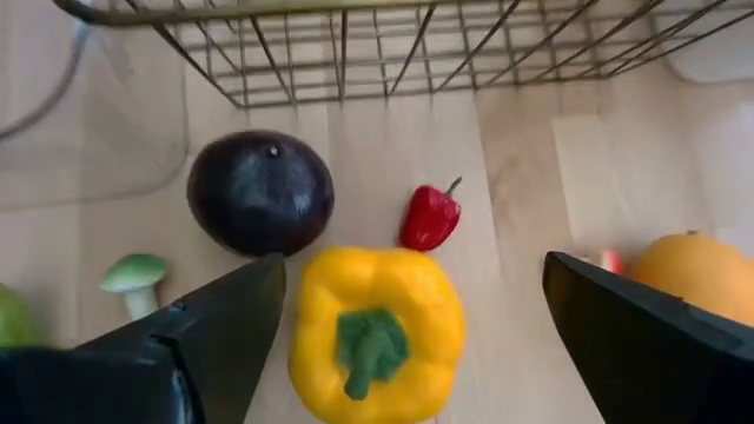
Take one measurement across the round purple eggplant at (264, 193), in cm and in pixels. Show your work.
Real size ≈ 6.7 cm
Endpoints: (186, 193), (333, 193)
Size in pixels = 333 - 186 = 147 px
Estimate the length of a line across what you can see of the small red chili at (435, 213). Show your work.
Real size ≈ 2.8 cm
Endpoints: (408, 205), (459, 220)
Size in pixels = √((459 - 408)² + (220 - 205)²) = 53 px
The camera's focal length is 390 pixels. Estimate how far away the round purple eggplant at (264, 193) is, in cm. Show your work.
Distance = focal length × real size / size in pixels = 390 × 6.7 / 147 = 17.8 cm
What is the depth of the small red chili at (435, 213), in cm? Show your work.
Distance = focal length × real size / size in pixels = 390 × 2.8 / 53 = 20.6 cm
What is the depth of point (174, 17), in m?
0.10
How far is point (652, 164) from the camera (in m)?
0.24
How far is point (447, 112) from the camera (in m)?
0.24
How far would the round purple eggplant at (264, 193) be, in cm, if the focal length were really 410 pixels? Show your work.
Distance = focal length × real size / size in pixels = 410 × 6.7 / 147 = 18.7 cm
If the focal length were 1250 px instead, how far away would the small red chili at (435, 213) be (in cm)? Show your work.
Distance = focal length × real size / size in pixels = 1250 × 2.8 / 53 = 66.0 cm
